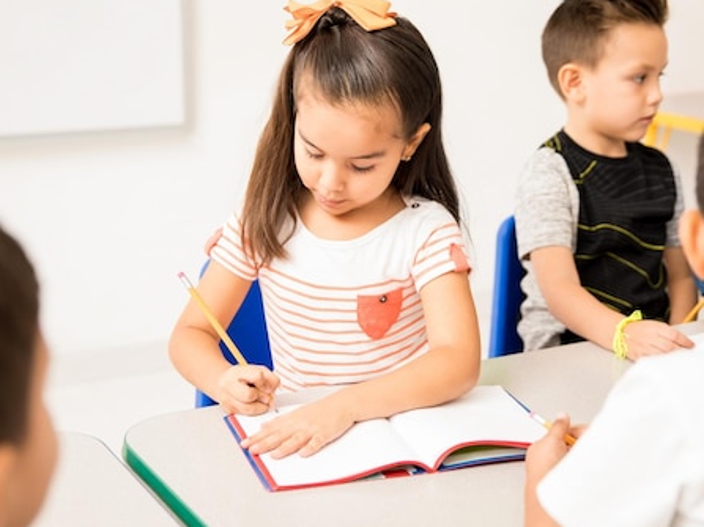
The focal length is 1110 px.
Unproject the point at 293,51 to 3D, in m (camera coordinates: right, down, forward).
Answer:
(-0.08, -0.29, 1.52)

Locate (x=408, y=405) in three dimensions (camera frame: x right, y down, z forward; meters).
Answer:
(0.07, 0.17, 1.33)

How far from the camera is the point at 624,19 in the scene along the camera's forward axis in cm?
197

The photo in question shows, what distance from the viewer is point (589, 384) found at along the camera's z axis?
1.46 m

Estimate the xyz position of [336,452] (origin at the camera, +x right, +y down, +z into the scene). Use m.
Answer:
(-0.02, 0.21, 1.24)

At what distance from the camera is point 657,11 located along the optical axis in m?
2.03

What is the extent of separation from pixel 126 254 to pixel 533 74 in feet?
4.33

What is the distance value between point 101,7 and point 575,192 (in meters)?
1.33

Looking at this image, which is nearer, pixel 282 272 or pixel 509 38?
pixel 282 272

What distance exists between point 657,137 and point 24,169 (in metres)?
2.07

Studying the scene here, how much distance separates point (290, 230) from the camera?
1.60 meters

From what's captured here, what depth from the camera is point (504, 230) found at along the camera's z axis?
189 cm

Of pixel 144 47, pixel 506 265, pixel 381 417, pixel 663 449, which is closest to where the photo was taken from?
pixel 663 449

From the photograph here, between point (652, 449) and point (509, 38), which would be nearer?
point (652, 449)

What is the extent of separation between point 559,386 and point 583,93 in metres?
0.73

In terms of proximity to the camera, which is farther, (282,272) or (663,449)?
(282,272)

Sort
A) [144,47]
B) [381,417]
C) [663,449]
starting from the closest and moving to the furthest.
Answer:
[663,449] < [381,417] < [144,47]

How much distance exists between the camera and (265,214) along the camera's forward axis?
1572 millimetres

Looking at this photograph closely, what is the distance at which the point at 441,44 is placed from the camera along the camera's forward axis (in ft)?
10.4

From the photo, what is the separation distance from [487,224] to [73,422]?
1.39 meters

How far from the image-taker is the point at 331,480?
3.85 ft

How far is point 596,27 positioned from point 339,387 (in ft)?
3.13

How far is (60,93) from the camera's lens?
2.71 meters
